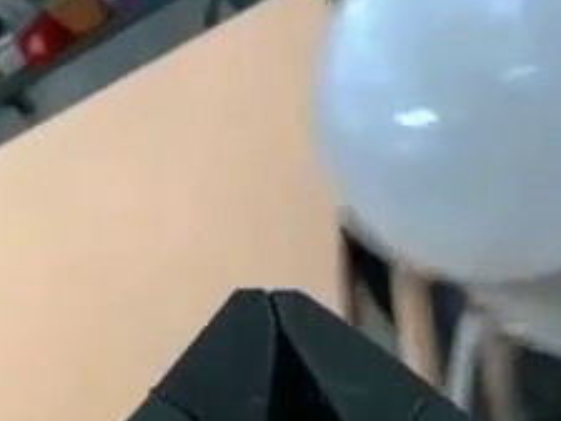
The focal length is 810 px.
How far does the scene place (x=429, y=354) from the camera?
0.455 m

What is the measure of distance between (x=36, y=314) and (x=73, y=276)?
47mm

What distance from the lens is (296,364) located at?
0.086 metres

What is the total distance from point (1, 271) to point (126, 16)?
182.5 centimetres

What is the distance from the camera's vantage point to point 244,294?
0.345 ft

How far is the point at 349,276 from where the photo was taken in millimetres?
539

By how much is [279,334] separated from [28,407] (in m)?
0.582

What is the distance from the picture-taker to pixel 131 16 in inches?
98.13

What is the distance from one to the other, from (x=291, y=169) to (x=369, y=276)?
154 millimetres

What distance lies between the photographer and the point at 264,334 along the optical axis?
0.295 ft

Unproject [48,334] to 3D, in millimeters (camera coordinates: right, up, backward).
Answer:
(-199, -106, -681)

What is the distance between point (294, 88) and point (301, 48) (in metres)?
0.071

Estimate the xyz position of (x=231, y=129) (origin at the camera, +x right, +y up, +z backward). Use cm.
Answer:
(-4.8, 7.8, -77.0)

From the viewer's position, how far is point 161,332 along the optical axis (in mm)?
601

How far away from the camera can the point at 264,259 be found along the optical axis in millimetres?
598

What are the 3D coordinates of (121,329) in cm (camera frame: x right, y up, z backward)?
(-12.6, -9.3, -62.8)

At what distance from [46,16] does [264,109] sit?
2024 mm

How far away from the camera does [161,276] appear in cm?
65.1
